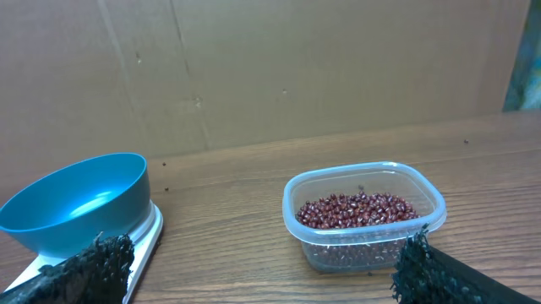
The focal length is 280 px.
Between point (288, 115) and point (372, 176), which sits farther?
point (288, 115)

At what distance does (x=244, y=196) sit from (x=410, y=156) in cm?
29.9

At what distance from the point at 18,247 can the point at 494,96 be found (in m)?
0.929

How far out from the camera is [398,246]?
0.258m

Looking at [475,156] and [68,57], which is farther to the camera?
[68,57]

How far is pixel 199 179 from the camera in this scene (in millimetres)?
525

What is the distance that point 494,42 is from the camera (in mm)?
541

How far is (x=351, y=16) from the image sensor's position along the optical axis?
526 mm

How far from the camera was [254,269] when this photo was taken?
31.4 cm

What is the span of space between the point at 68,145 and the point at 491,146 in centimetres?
88.5

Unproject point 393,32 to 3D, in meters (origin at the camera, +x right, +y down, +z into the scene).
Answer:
(0.246, -0.233, 0.537)

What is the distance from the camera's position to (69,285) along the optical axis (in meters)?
0.066

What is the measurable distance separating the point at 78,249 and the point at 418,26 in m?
0.657

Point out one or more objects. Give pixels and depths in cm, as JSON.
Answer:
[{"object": "brown cardboard wall", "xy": [279, 68], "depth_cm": 57.0}, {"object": "beans", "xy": [359, 208], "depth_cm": 31.6}, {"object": "bowl", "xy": [80, 198], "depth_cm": 40.9}, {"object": "scale", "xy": [145, 235], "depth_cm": 36.1}]

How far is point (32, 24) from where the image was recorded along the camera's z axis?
1.768 ft

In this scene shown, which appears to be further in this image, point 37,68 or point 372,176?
point 37,68

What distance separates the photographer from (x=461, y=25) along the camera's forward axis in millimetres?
530

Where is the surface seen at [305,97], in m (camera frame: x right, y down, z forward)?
(0.080, -0.115, 0.594)
